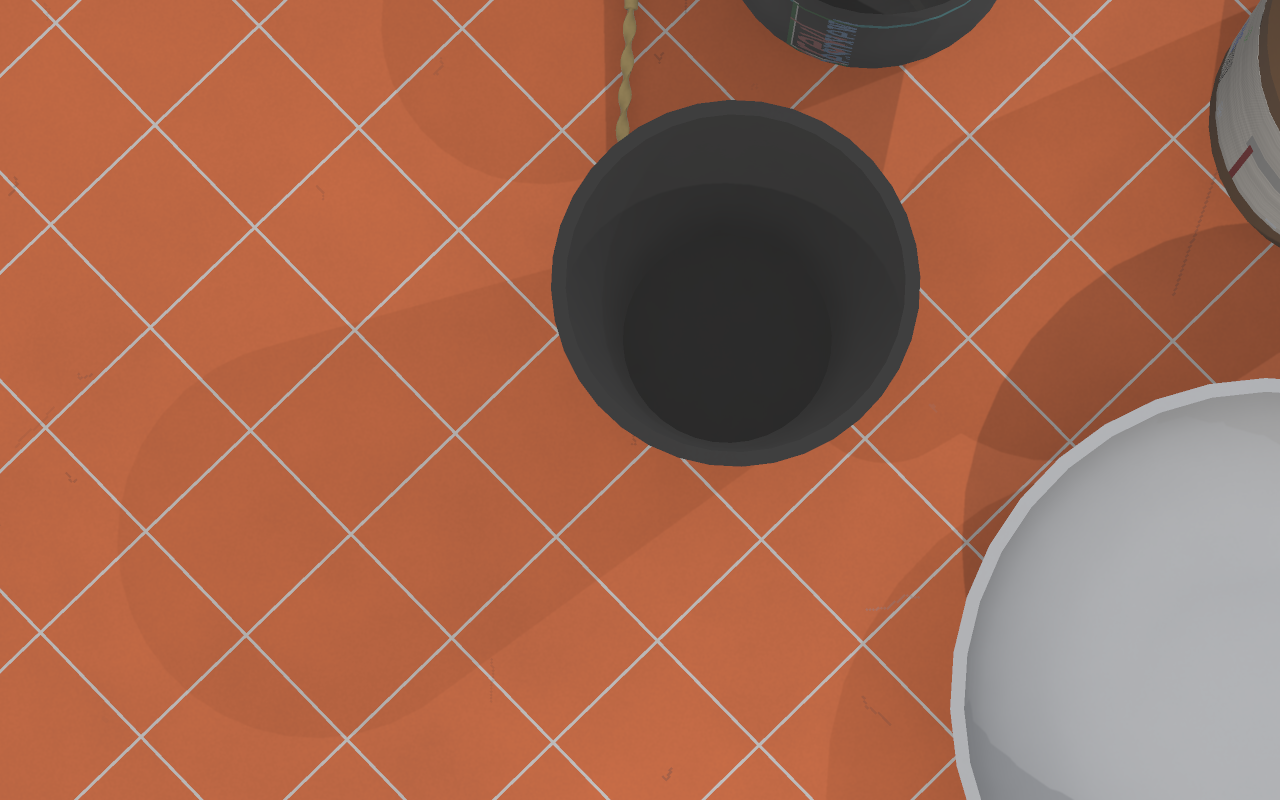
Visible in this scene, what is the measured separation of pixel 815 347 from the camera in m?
1.17

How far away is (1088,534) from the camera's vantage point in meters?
1.16

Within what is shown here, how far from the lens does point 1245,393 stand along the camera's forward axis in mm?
1140

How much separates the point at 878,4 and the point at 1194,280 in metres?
0.12

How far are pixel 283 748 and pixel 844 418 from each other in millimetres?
174

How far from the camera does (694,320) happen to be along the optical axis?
3.853ft

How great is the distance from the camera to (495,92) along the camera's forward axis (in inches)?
46.60

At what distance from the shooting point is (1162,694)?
1166 mm

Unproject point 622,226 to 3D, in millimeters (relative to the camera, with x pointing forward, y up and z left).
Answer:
(1121, 37, 4)

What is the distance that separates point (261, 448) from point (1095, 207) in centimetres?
19.4

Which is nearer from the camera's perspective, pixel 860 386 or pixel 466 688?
pixel 860 386

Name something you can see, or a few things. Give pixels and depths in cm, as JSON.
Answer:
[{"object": "cup", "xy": [735, 283], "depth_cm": 117.5}]

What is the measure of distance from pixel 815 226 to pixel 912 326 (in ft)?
0.24

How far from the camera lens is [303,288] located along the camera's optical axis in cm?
117.9

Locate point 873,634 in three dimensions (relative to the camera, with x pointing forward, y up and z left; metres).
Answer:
(1.172, -0.052, -0.052)

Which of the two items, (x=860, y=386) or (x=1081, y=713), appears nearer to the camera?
(x=860, y=386)

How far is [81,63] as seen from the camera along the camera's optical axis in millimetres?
1184
